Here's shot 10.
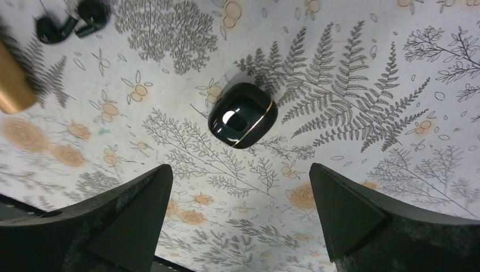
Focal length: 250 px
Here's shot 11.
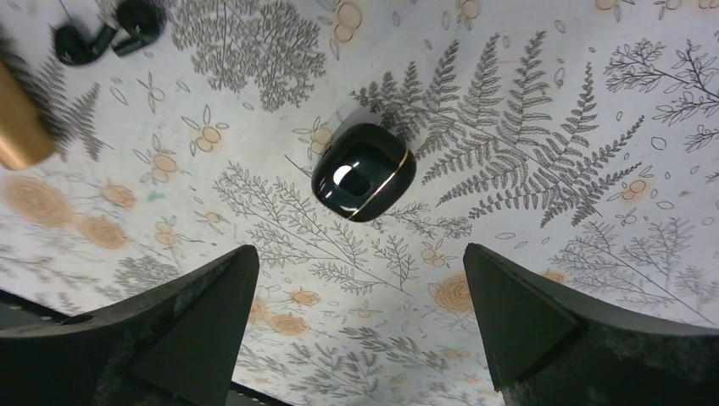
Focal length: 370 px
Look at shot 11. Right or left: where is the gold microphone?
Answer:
left
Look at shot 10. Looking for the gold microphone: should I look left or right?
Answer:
left
